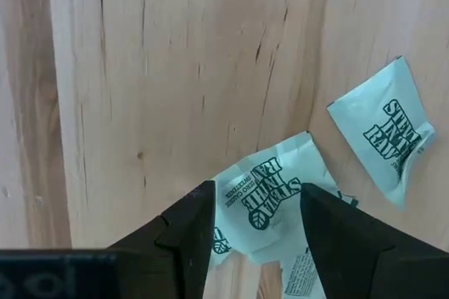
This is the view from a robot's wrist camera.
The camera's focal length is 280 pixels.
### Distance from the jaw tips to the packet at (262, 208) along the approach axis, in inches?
0.4 in

